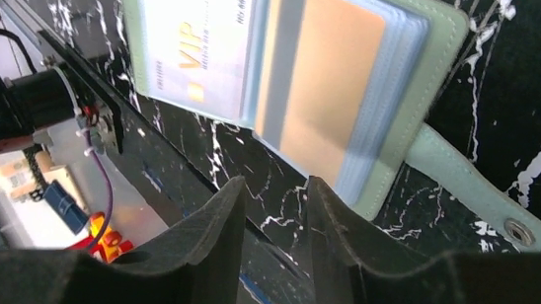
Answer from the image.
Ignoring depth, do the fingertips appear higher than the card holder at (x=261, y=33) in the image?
no
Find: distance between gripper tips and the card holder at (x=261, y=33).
0.071 m
